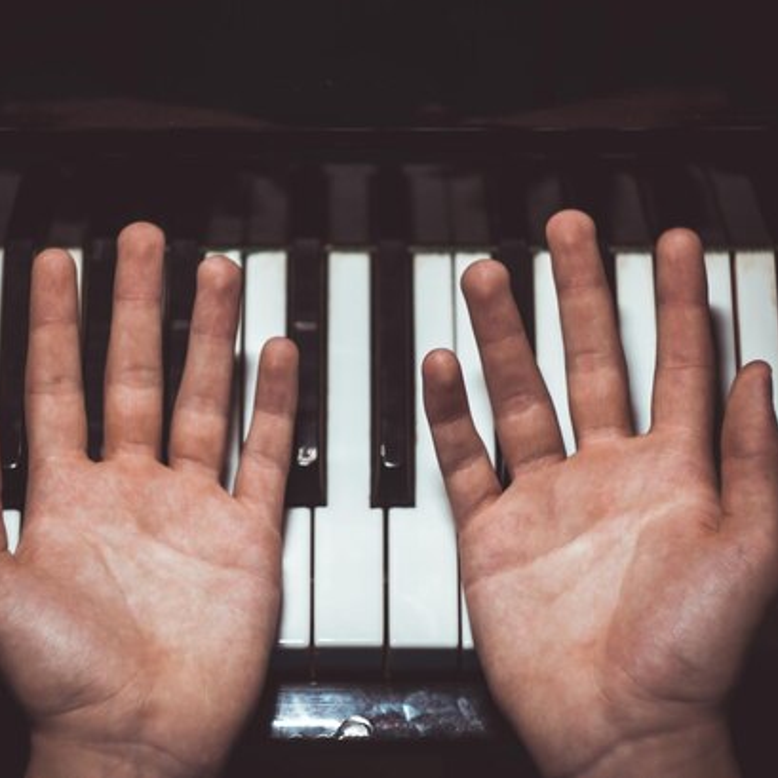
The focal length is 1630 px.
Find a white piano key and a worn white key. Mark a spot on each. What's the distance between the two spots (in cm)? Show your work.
White piano key: at (432, 512), depth ≈ 54.0 cm
Worn white key: at (347, 476), depth ≈ 54.1 cm
Offset in the image plane ≈ 3.1 cm
Depth offset = 54.1 - 54.0 = 0.1 cm
Straight-line distance = sqrt(offset in the image plane^2 + depth offset^2) = sqrt(3.1^2 + 0.1^2) = 3.1 cm
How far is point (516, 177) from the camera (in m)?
0.558
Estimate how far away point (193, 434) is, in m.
0.549
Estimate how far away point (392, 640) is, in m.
0.532
